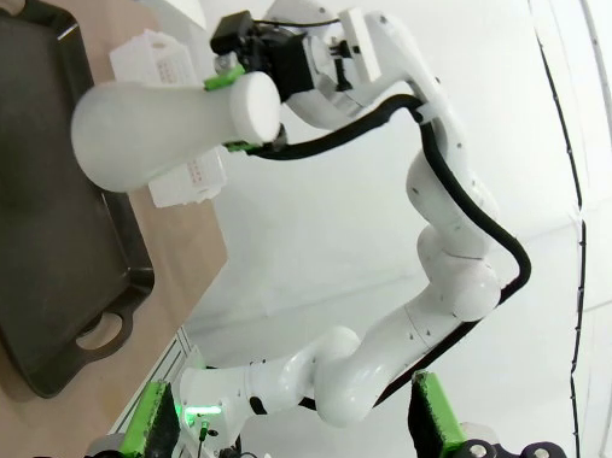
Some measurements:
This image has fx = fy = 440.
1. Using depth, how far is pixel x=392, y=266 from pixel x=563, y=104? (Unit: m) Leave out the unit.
0.97
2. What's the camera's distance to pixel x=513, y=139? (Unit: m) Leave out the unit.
1.50
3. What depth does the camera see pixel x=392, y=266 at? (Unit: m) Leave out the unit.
1.81
